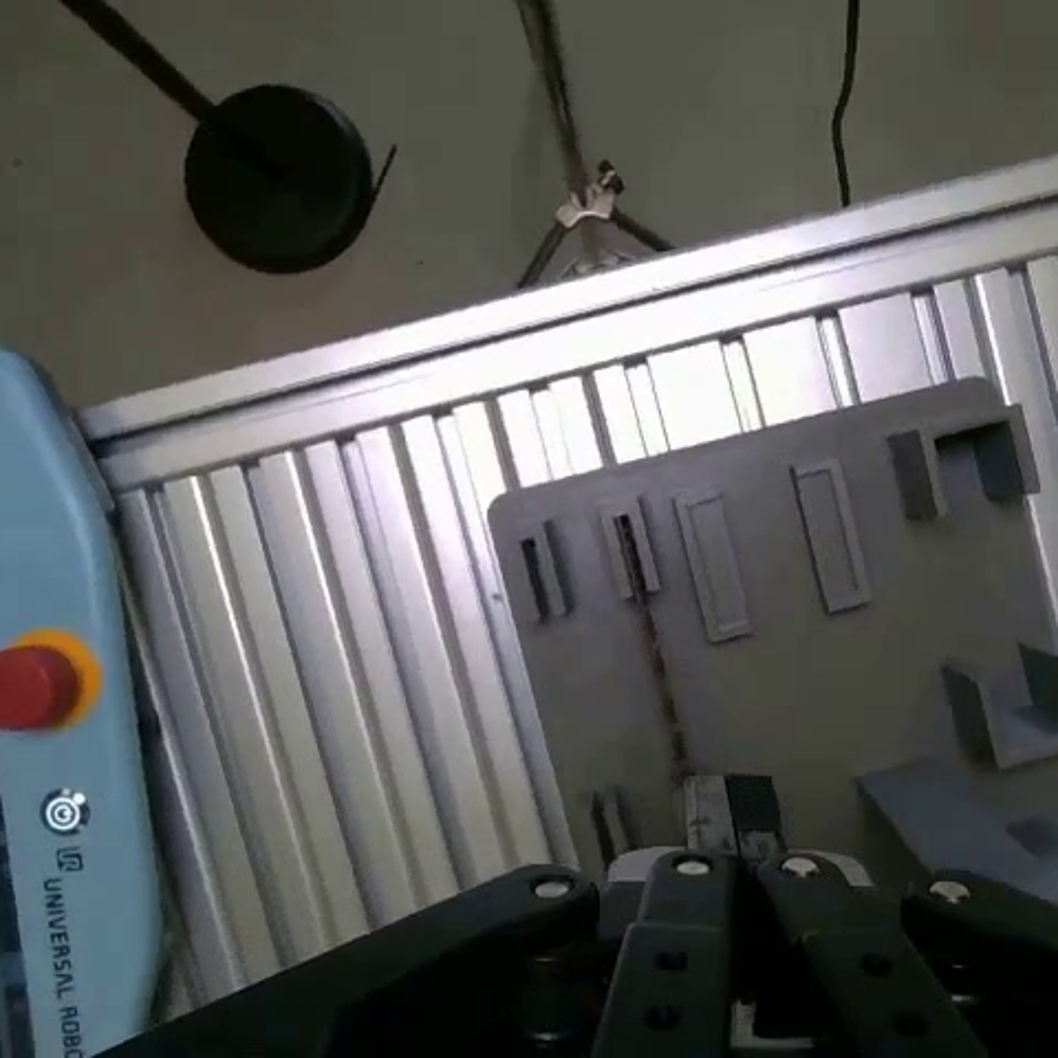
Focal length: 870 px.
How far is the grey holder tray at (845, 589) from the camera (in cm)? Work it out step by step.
Real size ≈ 20.6 cm
Opposite edges: (546, 732), (1049, 620)
Apparent size = √((1049 − 546)² + (732 − 620)²) = 515 px
Distance = focal length × real size / apparent size = 870 × 20.6 / 515 = 34.8 cm
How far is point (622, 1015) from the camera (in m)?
0.08
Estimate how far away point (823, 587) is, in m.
0.34
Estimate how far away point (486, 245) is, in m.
1.15
